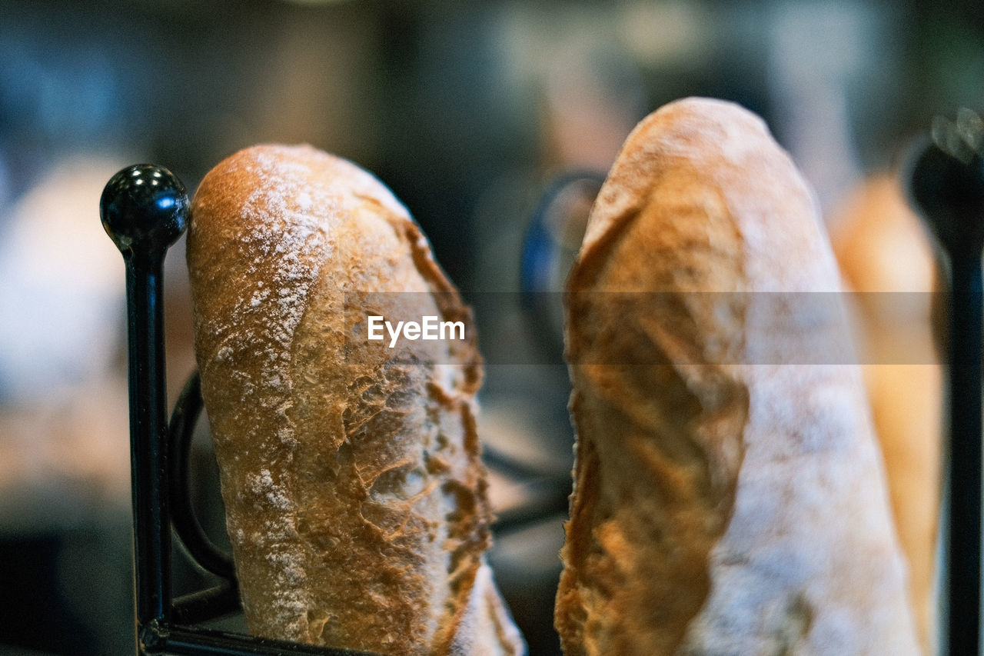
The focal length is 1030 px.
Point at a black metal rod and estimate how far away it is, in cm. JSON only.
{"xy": [143, 251], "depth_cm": 25.5}
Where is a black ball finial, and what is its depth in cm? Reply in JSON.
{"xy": [144, 210], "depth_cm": 25.1}
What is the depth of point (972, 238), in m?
0.196
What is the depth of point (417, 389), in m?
0.254
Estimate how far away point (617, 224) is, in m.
0.220
